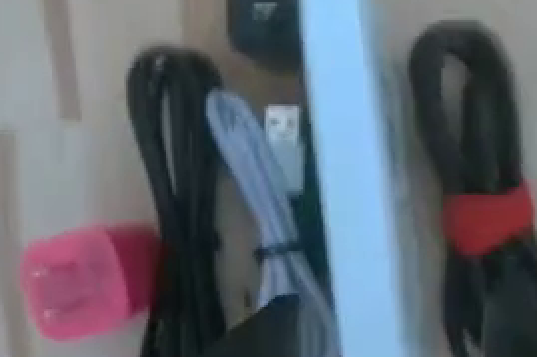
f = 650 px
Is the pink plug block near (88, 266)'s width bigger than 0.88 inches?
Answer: Yep.
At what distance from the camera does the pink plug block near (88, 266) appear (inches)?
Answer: 8.3 inches.
